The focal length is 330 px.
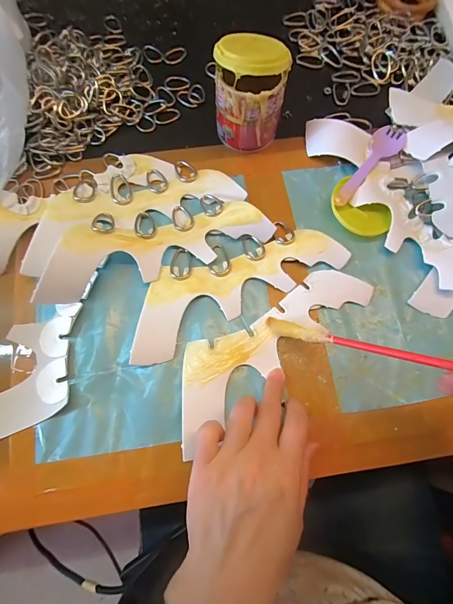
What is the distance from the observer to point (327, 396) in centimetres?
28.8

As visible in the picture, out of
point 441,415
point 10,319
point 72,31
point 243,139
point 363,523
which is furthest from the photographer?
point 363,523

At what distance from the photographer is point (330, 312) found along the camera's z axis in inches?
12.08

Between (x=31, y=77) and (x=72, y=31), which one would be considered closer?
(x=31, y=77)

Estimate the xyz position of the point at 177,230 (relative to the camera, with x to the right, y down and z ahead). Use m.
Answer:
(-0.047, -0.069, 0.322)

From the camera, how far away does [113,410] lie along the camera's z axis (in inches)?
11.17

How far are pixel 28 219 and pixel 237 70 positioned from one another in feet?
0.768

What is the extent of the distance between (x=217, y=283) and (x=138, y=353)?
95 millimetres

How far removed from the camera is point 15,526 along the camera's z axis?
25.8cm

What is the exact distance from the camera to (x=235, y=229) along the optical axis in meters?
0.318

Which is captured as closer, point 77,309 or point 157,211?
point 77,309

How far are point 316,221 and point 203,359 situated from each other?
17.6cm

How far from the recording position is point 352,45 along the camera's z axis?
39.7cm

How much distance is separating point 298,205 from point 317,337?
0.484ft

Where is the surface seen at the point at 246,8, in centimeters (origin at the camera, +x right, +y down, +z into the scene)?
(2.5, -36.6, 41.7)

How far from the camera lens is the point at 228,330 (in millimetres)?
303

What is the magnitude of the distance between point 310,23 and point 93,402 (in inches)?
19.39

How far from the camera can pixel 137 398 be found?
0.284 m

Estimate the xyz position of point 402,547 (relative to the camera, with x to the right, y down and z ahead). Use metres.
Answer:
(0.216, 0.300, 0.408)

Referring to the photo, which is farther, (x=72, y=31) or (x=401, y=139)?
(x=72, y=31)

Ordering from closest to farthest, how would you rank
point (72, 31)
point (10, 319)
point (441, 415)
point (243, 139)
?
1. point (441, 415)
2. point (10, 319)
3. point (243, 139)
4. point (72, 31)

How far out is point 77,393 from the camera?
285 millimetres

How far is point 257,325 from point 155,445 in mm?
132
